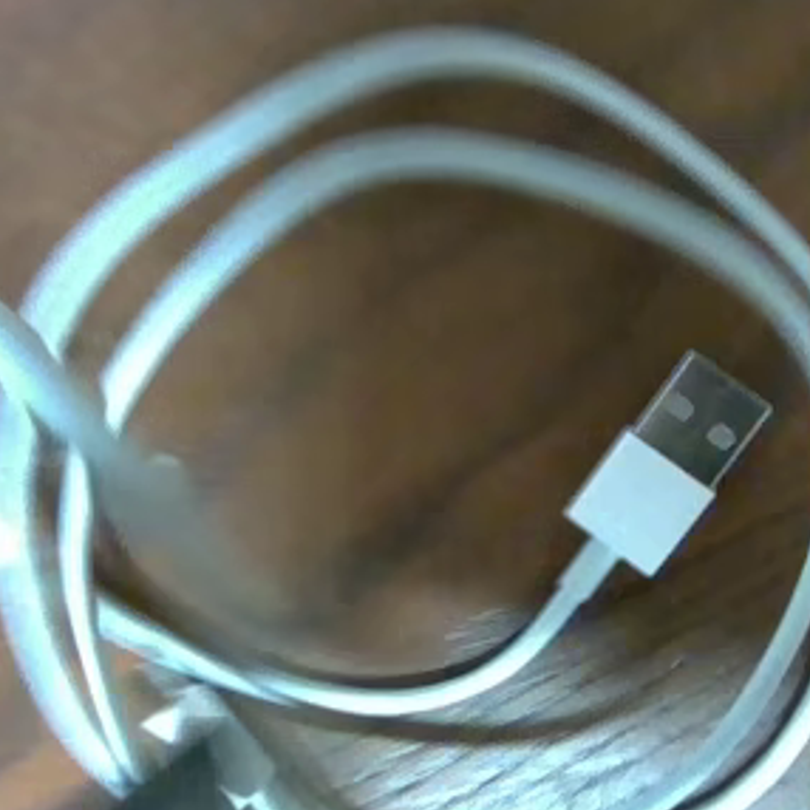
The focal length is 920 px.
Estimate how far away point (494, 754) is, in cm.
12.2
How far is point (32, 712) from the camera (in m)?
0.13
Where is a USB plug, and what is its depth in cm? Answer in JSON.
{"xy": [638, 505], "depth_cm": 11.4}
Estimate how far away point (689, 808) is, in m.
0.12
